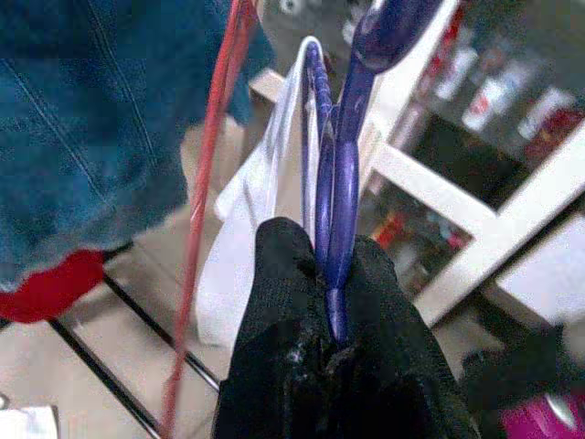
Operator: Range to pixel (554,275)?
Robot: 25.7 inches
Operator: camera to pixel (149,222) distance pls
Robot: 19.7 inches
Operator: How much farther off is pixel (412,95) than pixel (127,180)?
Robot: 10.1 inches
Operator: Let me check the distance from pixel (412,95) to pixel (172,65).
Robot: 17.4 inches
Operator: which is nearer, pixel (17,104) or pixel (153,66)
Robot: pixel (17,104)
